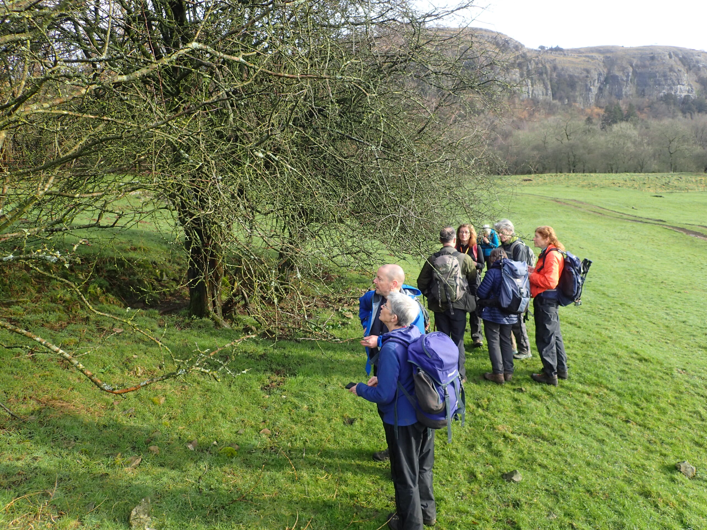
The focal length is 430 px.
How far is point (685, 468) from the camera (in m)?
5.05
